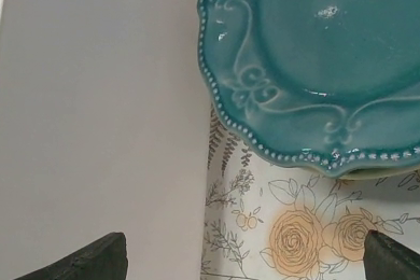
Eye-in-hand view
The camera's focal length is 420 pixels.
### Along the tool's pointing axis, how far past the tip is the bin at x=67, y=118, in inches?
Roughly 3.0 inches

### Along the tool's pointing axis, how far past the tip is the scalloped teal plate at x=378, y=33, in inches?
Roughly 3.5 inches

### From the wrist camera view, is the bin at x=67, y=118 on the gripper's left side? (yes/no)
Yes

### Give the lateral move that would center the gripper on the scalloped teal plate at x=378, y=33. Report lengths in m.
0.057 meters right

